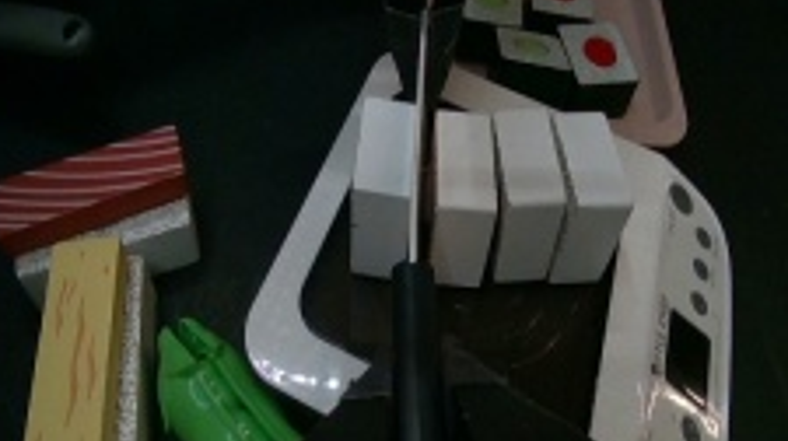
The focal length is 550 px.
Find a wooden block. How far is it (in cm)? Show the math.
Position in the image: (71, 425)
Opposite edges: (38, 365), (118, 374)
Apparent size = sqrt((118 - 38)^2 + (374 - 365)^2) = 81 px
Actual size: about 2.5 cm
Distance = focal length * actual size / apparent size = 550 * 2.5 / 81 = 17.0 cm
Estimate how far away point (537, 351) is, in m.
0.201
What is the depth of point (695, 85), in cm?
30.6
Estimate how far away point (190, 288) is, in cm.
22.8
